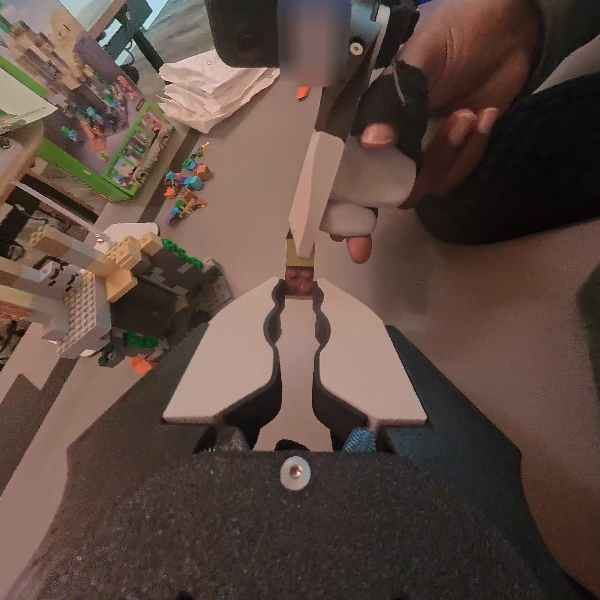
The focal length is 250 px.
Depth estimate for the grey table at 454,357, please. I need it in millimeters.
Roughly 188 mm from the viewpoint.
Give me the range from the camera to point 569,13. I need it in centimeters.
13.5 cm or so.
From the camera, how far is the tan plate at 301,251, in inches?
Looks like 4.9 in.
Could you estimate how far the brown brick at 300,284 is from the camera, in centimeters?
Roughly 14.0 cm.
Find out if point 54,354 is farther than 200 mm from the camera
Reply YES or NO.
YES
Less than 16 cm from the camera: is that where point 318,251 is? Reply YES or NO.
NO
